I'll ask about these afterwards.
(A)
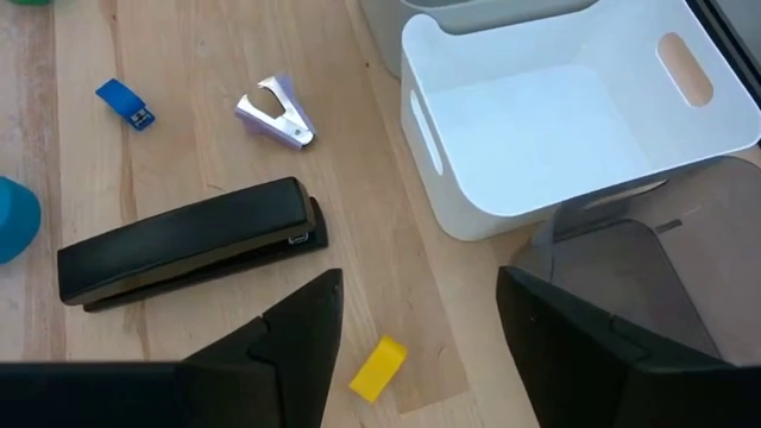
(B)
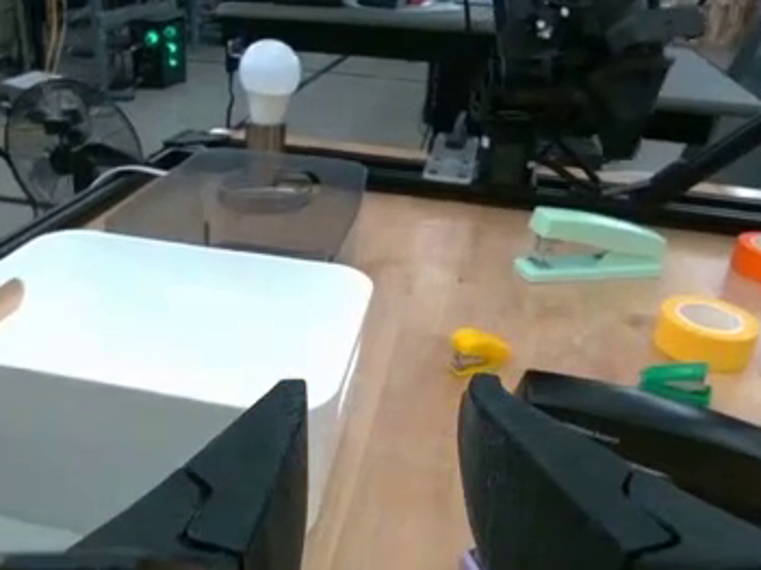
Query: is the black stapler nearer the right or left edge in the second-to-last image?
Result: left
